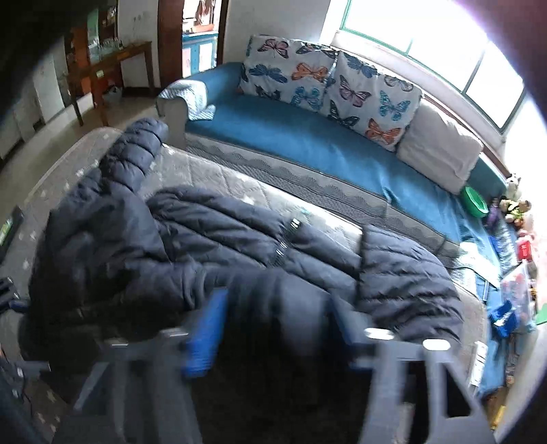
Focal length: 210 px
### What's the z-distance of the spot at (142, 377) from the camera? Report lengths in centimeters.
4.0

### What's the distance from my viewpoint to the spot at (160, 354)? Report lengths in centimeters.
5.2

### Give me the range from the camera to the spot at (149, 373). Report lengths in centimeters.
4.2

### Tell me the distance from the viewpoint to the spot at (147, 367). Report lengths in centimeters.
4.4

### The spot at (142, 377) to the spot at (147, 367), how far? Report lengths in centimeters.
0.4

